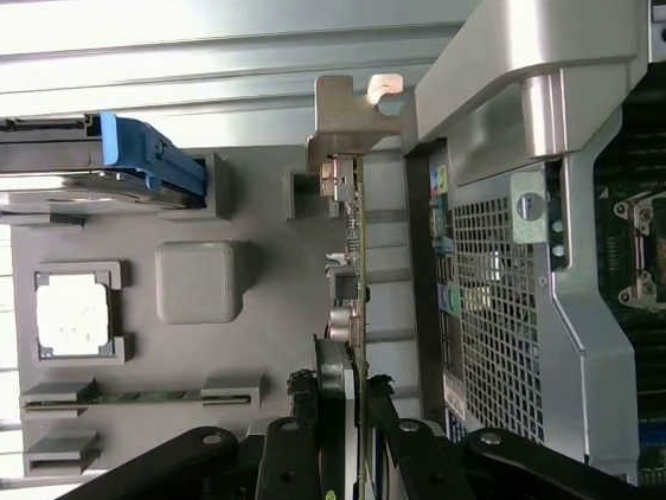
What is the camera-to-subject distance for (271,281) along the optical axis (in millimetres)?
302

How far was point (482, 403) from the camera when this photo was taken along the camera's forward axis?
234 mm

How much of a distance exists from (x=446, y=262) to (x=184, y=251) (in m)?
0.164

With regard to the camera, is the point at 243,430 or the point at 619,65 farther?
the point at 243,430

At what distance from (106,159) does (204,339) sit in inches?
7.18

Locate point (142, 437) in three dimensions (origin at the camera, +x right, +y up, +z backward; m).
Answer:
(-0.125, -0.123, -0.298)

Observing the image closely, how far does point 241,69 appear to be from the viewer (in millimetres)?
303

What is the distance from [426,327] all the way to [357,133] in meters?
0.190

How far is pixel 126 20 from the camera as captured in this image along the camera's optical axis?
0.980 ft

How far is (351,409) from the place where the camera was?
13.7 cm

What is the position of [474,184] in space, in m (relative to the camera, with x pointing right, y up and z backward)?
(0.067, 0.031, -0.223)

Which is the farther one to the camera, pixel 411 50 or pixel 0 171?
pixel 411 50

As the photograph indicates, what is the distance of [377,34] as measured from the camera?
0.307m

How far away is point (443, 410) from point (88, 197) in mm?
238

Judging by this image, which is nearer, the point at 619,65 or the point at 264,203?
the point at 619,65

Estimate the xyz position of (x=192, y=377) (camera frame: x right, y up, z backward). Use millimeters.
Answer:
(-92, -83, -300)

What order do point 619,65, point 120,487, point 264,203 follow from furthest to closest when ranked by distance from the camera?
1. point 264,203
2. point 619,65
3. point 120,487

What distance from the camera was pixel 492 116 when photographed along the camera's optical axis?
240mm

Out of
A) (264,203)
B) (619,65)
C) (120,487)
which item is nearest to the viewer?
(120,487)

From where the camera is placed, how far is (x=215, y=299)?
0.161 metres

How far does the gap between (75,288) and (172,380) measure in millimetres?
84

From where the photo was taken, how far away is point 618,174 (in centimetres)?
29.7

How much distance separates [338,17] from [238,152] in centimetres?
11.0
